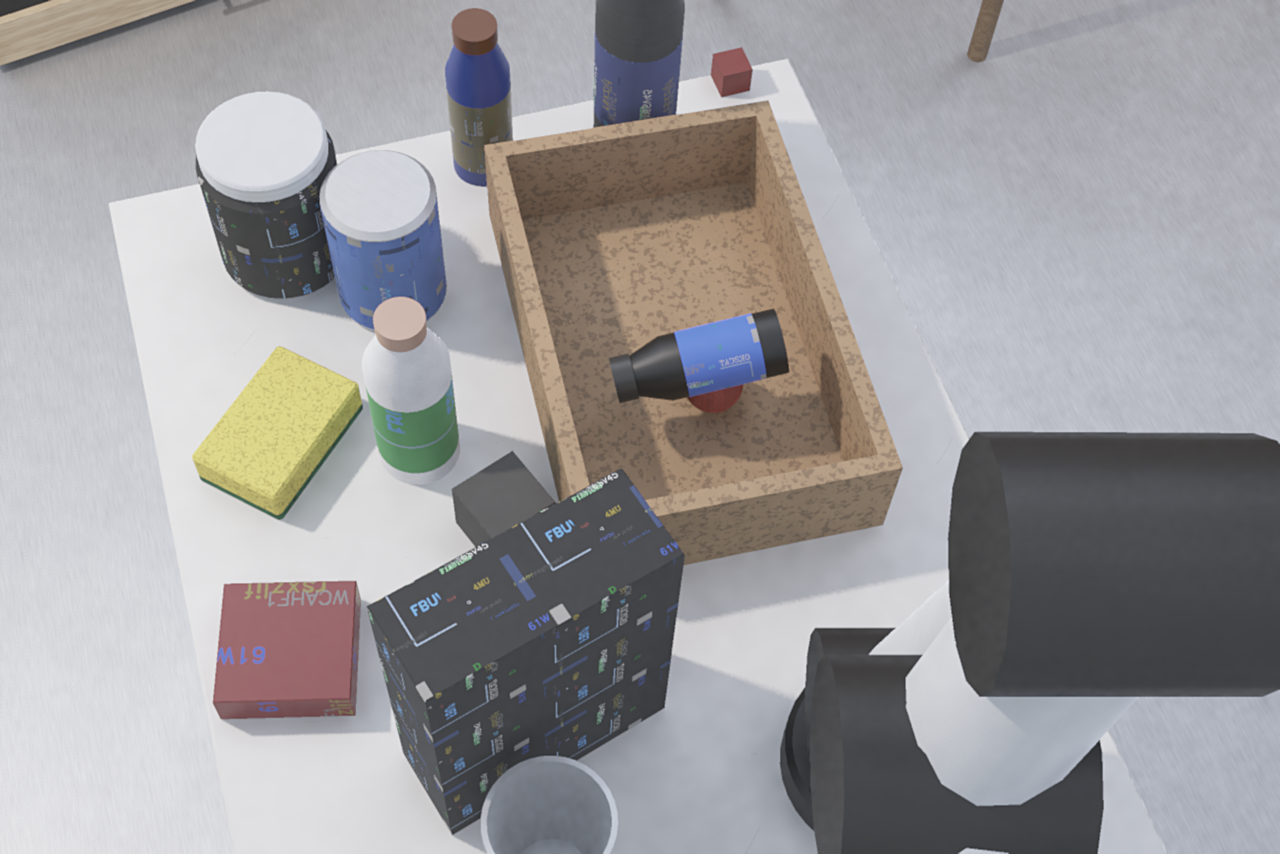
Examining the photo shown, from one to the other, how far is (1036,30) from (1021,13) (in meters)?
0.04

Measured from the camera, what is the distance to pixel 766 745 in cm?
99.3

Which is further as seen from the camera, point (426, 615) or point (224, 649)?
point (224, 649)

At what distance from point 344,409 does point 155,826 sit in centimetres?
85.9

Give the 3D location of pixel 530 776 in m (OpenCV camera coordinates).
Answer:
(-0.058, 0.186, 0.885)

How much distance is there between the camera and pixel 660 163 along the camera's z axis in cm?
116.8

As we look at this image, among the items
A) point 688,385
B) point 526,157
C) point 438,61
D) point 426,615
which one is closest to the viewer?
point 426,615

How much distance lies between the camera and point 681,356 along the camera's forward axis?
1.04 metres

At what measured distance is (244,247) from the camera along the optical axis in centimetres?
109.3

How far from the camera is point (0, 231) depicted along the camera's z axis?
6.997 ft

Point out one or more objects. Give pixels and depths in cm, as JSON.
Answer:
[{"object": "bottle", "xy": [477, 93], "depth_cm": 111.9}, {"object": "sponge", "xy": [278, 432], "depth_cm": 105.7}]

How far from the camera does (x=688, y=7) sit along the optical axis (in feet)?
7.80

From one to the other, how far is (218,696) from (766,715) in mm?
323

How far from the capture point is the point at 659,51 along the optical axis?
1.11m

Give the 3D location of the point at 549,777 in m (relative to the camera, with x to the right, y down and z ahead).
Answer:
(-0.048, 0.187, 0.891)

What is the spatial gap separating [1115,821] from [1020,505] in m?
0.54

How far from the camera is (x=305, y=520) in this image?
1.06m

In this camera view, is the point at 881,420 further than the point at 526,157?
No
